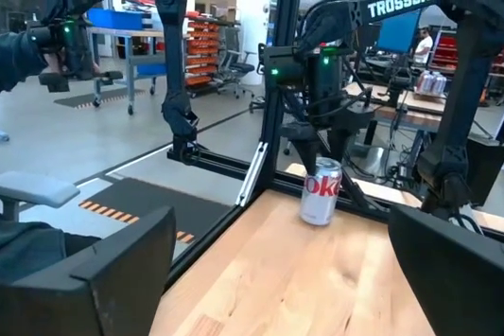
Q: Could you tell me whether the Diet Coke can at <321, 185> would fit into a gap 3 cm wide? True or false?
A: False
Q: Work out how far the Diet Coke can at <321, 185> is from the camera's viewpoint.
A: It's about 55.6 cm away.
Q: How long is the Diet Coke can at <321, 185> in actual size?
A: Maybe 12.8 cm.
